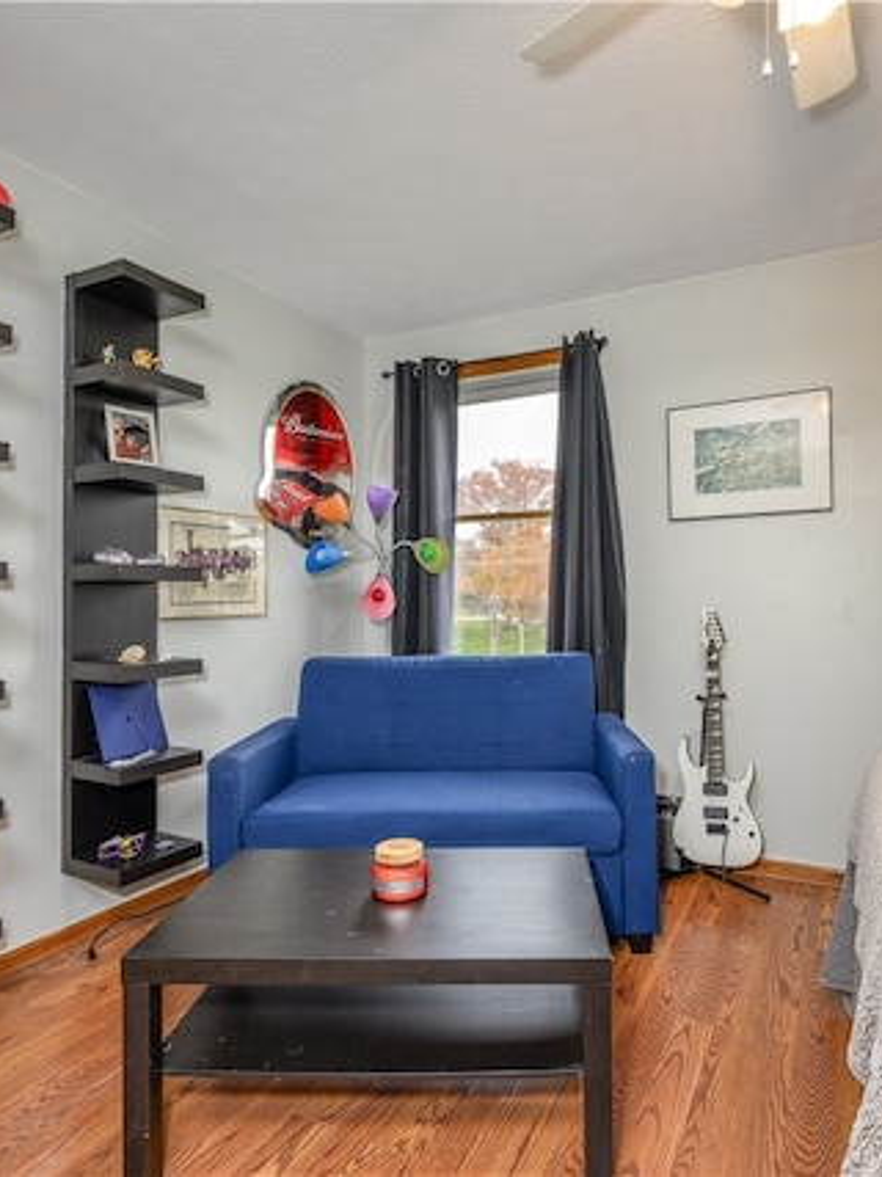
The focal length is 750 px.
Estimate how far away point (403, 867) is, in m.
1.488
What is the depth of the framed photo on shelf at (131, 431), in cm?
245.7
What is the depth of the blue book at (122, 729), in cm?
233.6
